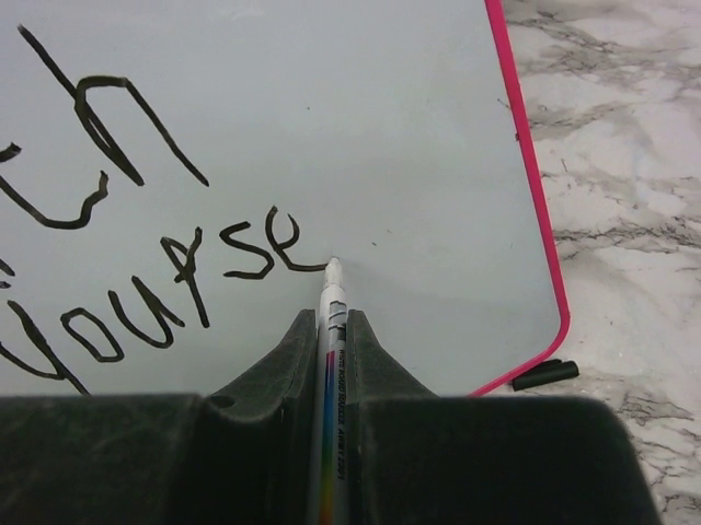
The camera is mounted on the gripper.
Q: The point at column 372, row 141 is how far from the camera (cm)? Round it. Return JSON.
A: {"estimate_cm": 18}
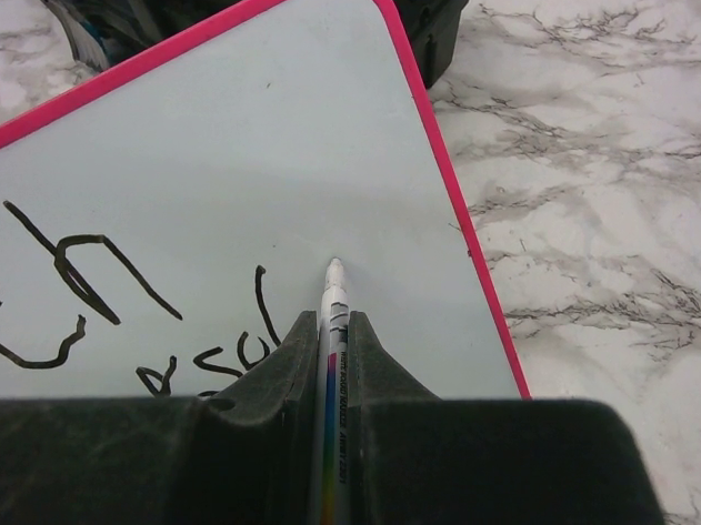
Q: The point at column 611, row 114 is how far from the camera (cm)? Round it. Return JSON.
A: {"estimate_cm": 38}
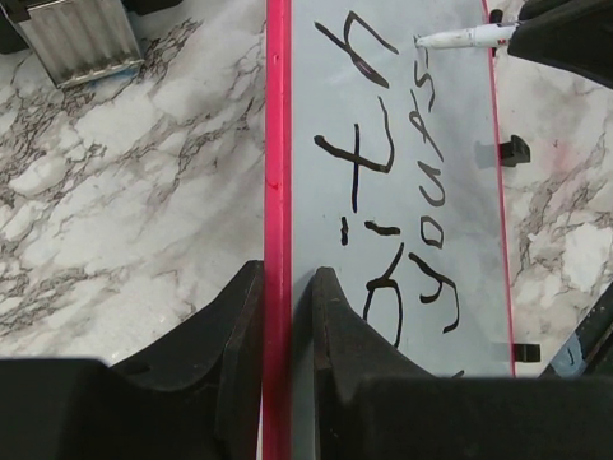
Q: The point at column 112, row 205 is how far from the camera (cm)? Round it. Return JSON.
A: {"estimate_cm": 35}
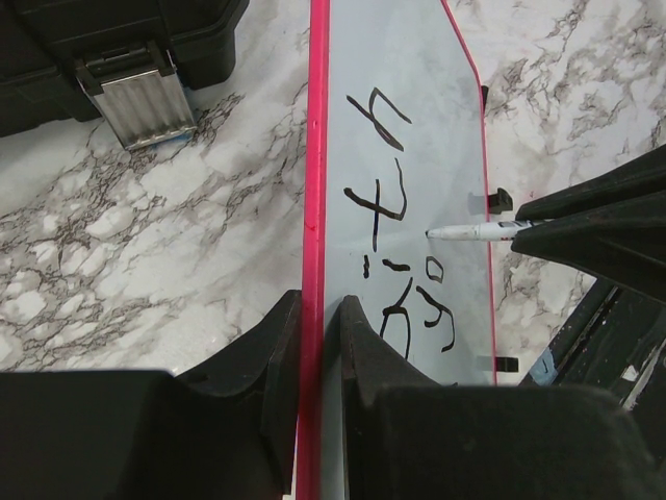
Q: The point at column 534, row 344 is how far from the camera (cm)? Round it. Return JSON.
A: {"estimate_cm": 39}
